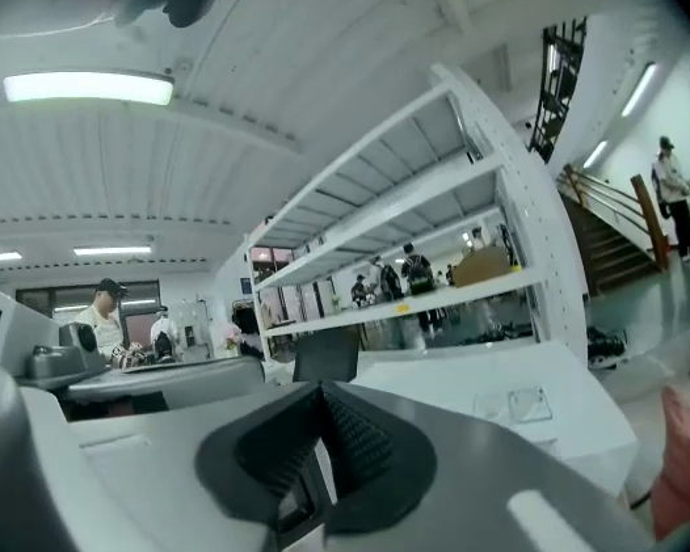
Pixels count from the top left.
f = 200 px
### From where this photo was taken, how far away is point [346, 203] (meters)?
1.49 m

### Between point [487, 137] and point [194, 142], which is nearer the lens?
point [487, 137]

### point [343, 129] vs point [343, 335], which is further away
point [343, 129]

### What's the distance from my viewpoint to point [335, 211] (meters)?
1.58 m

### How far into the scene is point [303, 198], counting from the camera (meters)?
1.25 m

### What distance is there between point [335, 211] and point [346, 203] (meters)?
0.14 m

### Estimate the true distance between point [487, 137] and point [343, 129]. (Unit: meters)
1.63 m

